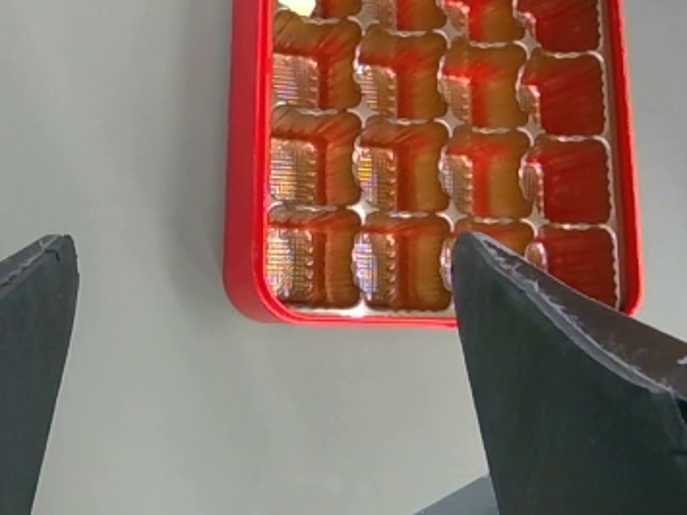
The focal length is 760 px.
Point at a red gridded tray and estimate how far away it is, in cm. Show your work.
Position in the image: (444, 101)
Endpoints: (231, 113), (628, 121)
Apparent span = √((628 - 231)² + (121 - 113)²) = 397 px
Real span ≈ 19.2 cm
Distance from the camera = focal length · real span / apparent span = 760 · 19.2 / 397 = 36.8 cm
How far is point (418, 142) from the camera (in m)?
0.365
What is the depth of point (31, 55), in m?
0.345
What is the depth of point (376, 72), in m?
0.377
